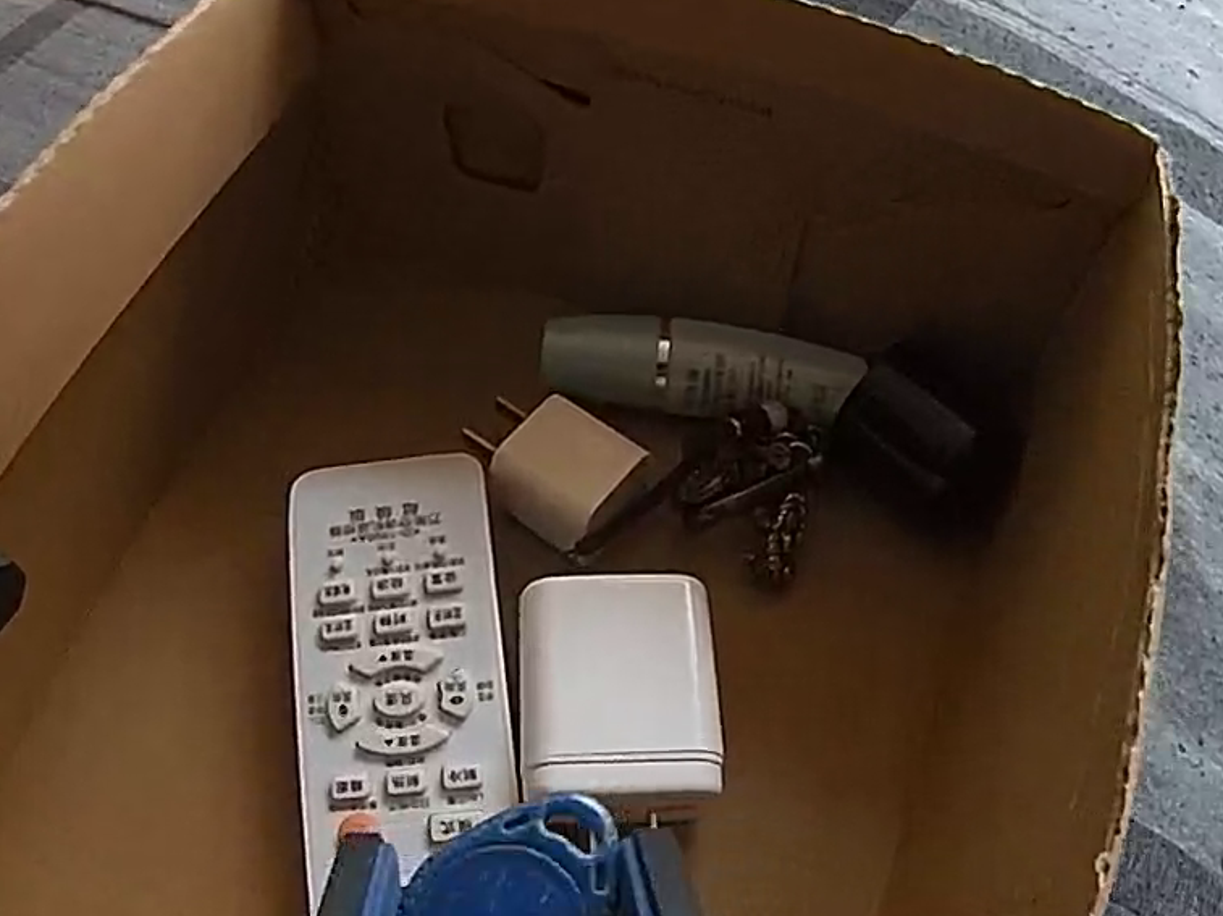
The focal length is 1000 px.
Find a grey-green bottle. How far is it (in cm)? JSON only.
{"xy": [690, 364], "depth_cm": 24.5}
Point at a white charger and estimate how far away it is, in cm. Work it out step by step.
Location: (622, 687)
Endpoints: (618, 574), (622, 809)
Span in pixels = sqrt((622 - 618)**2 + (809 - 574)**2) = 235 px
Real span ~ 5.1 cm
Depth = focal length * real span / span in pixels = 1000 * 5.1 / 235 = 21.7 cm
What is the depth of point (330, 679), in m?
0.22
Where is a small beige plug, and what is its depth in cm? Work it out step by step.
Location: (572, 469)
Endpoints: (514, 517), (589, 414)
Span in pixels = sqrt((589 - 514)**2 + (517 - 414)**2) = 127 px
Real span ~ 3.1 cm
Depth = focal length * real span / span in pixels = 1000 * 3.1 / 127 = 24.4 cm
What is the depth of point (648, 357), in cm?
24.6
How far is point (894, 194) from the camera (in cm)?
20.6
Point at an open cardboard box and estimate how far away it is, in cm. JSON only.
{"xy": [1133, 617], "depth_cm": 12.4}
